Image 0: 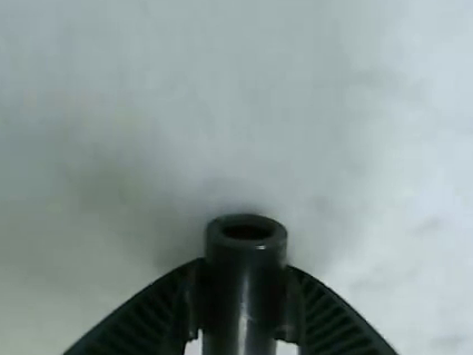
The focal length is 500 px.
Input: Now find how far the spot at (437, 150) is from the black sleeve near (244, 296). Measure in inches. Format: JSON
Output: {"value_in": 2.4}
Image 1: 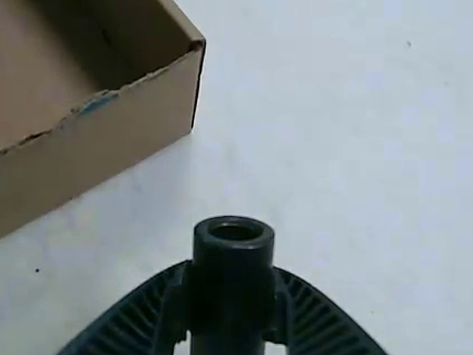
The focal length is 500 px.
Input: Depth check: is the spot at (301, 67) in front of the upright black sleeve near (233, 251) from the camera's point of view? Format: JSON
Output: {"value": false}
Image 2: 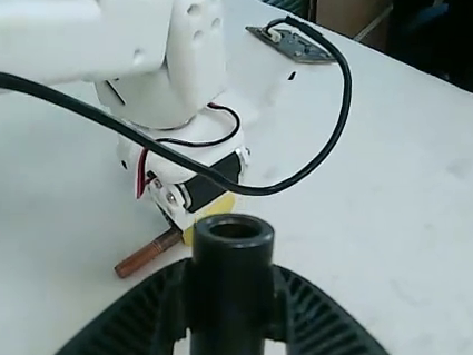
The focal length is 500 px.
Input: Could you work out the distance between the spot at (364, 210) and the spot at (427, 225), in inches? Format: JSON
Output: {"value_in": 1.7}
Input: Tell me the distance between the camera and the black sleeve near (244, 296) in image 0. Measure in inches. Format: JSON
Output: {"value_in": 4.6}
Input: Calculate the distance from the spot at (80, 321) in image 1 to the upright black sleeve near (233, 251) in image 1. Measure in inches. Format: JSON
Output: {"value_in": 3.3}
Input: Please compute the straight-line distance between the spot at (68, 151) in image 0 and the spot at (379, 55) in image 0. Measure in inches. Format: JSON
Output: {"value_in": 3.1}
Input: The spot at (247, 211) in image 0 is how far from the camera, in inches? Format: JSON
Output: {"value_in": 5.3}
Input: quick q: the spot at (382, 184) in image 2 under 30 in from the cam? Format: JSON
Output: {"value": true}
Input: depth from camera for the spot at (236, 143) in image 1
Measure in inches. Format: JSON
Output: {"value_in": 8.3}
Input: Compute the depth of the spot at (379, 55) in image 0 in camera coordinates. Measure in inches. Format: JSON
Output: {"value_in": 4.7}
